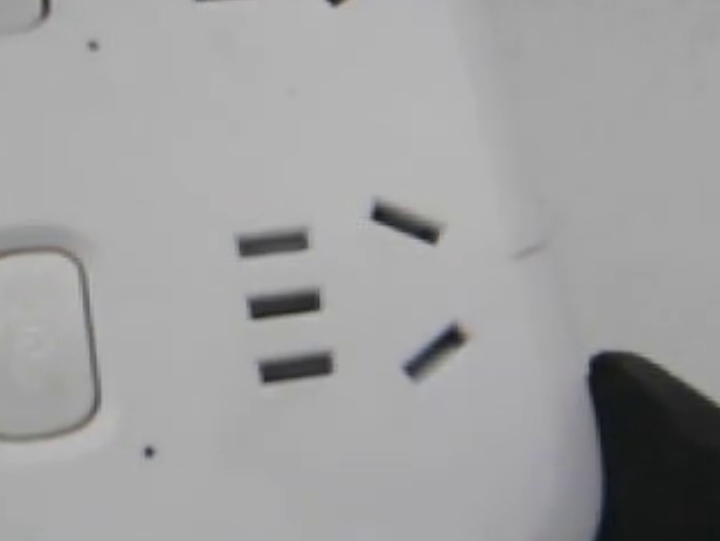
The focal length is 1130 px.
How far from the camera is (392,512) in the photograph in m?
0.106

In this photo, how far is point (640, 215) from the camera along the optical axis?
0.154m

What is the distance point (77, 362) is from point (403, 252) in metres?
0.033

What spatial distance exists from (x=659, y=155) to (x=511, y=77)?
0.022m

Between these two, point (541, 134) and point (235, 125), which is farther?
point (541, 134)

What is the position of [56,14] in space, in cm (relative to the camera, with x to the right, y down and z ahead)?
(-3.1, -2.6, 11.0)

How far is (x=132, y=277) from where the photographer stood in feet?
0.346

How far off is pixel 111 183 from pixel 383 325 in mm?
29

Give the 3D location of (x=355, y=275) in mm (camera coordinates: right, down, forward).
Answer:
(0, 0, 111)

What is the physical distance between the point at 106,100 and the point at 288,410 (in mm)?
35

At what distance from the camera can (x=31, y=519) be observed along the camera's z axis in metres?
0.099

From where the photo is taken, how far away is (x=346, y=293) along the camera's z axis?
110mm

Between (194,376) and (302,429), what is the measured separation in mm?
11

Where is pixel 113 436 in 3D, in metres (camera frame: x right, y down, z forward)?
(-0.022, 0.015, 0.102)

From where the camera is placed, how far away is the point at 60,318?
0.103 meters

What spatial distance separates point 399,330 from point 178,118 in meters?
0.030

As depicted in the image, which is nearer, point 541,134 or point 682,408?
point 682,408

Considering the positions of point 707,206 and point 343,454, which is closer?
point 343,454

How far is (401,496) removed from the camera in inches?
4.20

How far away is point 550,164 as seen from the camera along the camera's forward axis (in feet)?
0.504

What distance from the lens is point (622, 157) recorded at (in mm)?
156
